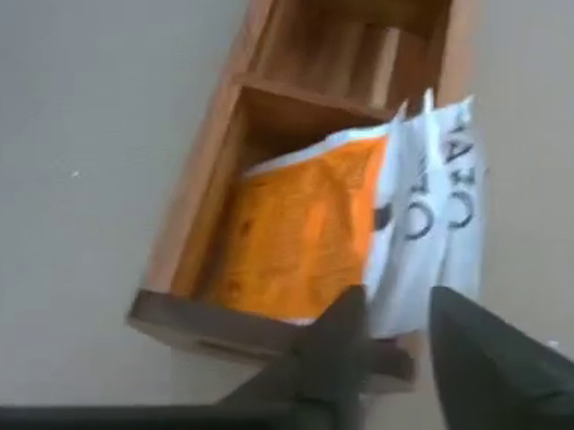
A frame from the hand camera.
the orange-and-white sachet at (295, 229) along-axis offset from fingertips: 0.034 meters
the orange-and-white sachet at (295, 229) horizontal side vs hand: Left
